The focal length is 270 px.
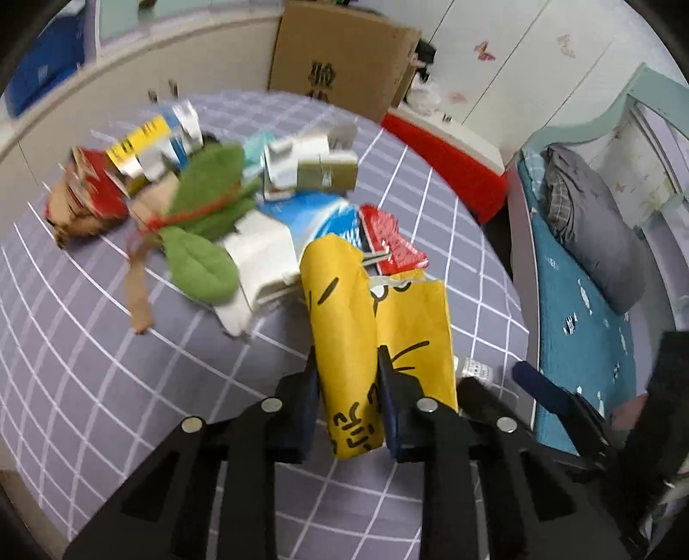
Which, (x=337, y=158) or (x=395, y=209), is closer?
(x=337, y=158)

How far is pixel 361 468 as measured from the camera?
0.134m

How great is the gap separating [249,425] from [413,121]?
1.382 metres

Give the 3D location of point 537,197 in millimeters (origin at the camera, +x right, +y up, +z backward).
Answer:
(939, 448, -1001)

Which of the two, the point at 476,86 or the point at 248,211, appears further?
the point at 476,86

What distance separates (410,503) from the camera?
0.418 feet

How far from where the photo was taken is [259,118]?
257 mm

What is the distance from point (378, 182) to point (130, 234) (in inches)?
9.15

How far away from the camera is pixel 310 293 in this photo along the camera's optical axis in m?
0.103

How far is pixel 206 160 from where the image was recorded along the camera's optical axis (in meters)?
0.125

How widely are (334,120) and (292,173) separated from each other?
159mm

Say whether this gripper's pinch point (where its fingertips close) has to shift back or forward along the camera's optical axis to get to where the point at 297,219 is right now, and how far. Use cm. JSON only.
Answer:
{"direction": "forward", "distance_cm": 3.5}

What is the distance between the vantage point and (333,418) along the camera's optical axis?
9.3 cm

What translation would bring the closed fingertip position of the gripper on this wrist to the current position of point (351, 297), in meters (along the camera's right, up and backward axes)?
(0.002, 0.031, 0.028)

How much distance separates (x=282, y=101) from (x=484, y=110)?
142.3 centimetres

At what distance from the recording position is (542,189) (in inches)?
39.15

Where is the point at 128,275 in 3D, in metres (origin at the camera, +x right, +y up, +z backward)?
(-0.158, 0.009, -0.143)

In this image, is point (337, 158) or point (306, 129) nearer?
point (337, 158)

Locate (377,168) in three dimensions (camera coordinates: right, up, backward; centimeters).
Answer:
(3.3, 12.7, -26.0)

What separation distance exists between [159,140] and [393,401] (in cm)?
25.6

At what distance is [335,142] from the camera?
0.622ft

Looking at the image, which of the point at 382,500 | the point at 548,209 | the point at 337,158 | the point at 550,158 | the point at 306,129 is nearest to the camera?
the point at 382,500

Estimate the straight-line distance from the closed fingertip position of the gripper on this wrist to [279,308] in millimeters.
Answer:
61

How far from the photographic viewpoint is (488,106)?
1.078 metres

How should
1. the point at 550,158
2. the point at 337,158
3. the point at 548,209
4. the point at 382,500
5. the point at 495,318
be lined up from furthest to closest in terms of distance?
the point at 550,158
the point at 548,209
the point at 495,318
the point at 337,158
the point at 382,500

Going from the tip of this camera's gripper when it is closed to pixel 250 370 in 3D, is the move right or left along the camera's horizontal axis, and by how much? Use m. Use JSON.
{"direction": "left", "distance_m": 0.057}

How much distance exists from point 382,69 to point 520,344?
0.883m
